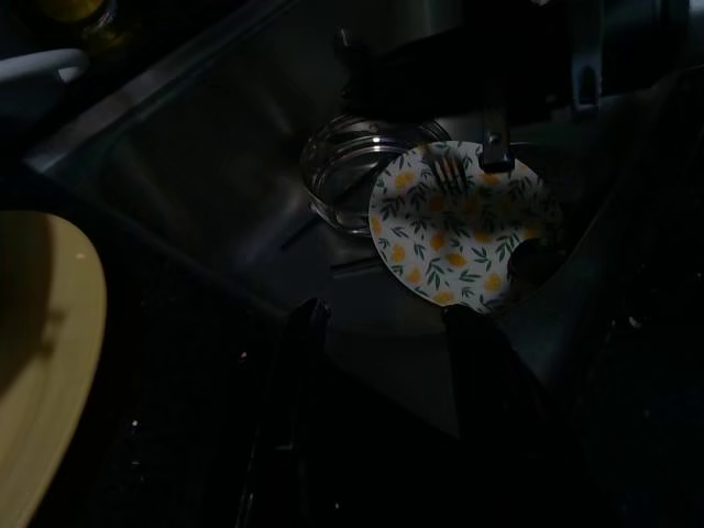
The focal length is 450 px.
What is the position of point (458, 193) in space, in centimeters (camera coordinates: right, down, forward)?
(10.0, -6.5, 43.6)

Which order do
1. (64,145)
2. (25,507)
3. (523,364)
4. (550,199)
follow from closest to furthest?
(523,364)
(25,507)
(64,145)
(550,199)

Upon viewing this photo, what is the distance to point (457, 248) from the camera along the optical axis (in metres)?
0.41

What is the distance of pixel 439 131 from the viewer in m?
0.49

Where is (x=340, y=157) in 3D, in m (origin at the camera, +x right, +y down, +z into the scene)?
(-0.017, -0.116, 0.508)

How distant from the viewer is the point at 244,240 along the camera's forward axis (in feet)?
1.53

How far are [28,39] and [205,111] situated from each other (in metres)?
0.13

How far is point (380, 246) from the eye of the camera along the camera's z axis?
402 millimetres

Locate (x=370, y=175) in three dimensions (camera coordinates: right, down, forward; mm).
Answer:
(16, -96, 506)

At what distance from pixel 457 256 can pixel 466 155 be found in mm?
115

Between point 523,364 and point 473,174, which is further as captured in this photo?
point 473,174

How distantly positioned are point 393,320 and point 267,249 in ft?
0.53

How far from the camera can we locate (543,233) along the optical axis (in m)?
0.41

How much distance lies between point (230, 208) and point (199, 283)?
0.27m

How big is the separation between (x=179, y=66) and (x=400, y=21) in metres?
0.28

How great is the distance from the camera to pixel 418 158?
1.466 feet

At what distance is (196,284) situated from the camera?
0.606 feet

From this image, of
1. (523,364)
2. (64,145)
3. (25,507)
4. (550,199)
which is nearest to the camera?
(523,364)

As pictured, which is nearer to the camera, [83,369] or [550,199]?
[83,369]

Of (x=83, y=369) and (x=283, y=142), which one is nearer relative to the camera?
(x=83, y=369)

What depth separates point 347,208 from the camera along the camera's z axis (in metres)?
0.48

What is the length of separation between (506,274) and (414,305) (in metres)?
0.09

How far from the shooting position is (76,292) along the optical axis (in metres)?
0.17
